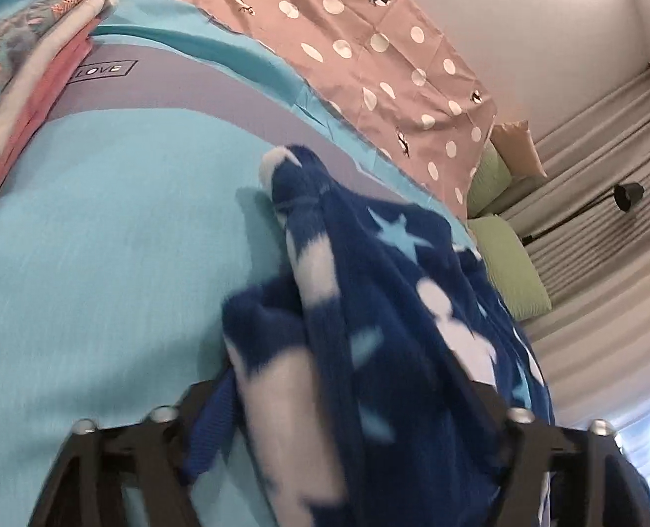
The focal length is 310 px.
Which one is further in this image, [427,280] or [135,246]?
[427,280]

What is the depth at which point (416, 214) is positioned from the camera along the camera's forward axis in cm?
23.5

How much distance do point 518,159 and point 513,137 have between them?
15.4cm

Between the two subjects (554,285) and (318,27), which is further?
(554,285)

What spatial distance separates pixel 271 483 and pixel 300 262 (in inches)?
3.34

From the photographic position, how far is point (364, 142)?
681mm

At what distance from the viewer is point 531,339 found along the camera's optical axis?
1.19 metres

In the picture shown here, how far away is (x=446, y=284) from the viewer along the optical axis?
0.20 meters

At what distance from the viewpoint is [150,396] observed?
85mm

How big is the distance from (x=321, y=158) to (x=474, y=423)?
0.28 metres

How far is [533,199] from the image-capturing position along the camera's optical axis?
4.459ft

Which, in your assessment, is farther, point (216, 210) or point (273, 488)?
point (216, 210)

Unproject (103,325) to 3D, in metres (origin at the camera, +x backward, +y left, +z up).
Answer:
(-0.088, 0.082, -0.022)

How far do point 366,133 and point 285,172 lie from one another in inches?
24.20

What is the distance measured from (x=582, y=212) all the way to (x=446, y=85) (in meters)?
0.96

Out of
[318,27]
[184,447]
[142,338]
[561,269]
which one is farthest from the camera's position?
[561,269]

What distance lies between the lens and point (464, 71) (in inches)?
38.95

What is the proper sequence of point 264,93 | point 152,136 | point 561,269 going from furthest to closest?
point 561,269 → point 264,93 → point 152,136

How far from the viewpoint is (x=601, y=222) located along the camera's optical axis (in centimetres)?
101.6

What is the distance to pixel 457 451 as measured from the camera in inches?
3.01

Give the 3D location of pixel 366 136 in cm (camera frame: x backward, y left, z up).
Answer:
(-68.6, -9.6, 30.9)

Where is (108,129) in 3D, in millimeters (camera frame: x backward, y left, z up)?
(-145, 140, 87)

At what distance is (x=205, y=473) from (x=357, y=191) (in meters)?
0.28
